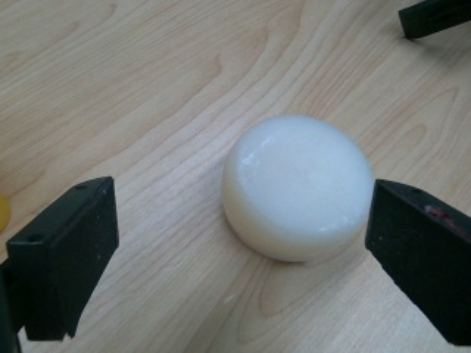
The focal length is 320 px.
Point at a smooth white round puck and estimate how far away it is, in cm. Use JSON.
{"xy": [296, 186], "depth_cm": 13.1}
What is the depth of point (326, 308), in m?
0.143
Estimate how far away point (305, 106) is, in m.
0.202
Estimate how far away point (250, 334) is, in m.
0.136
